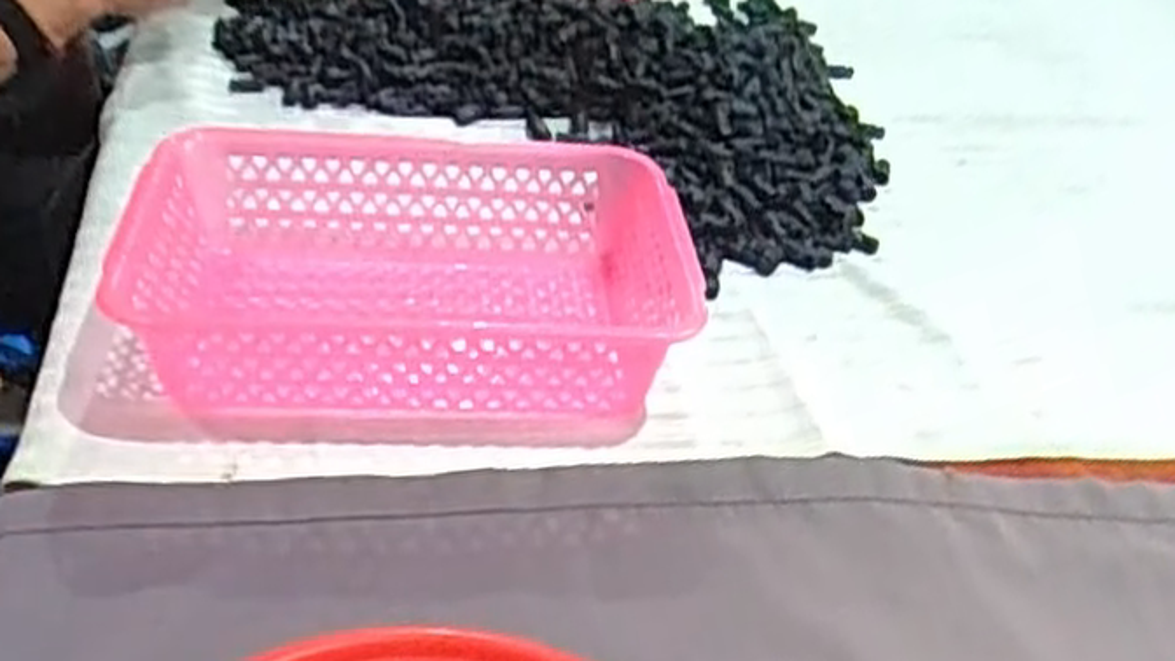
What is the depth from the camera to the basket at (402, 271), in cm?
71.6
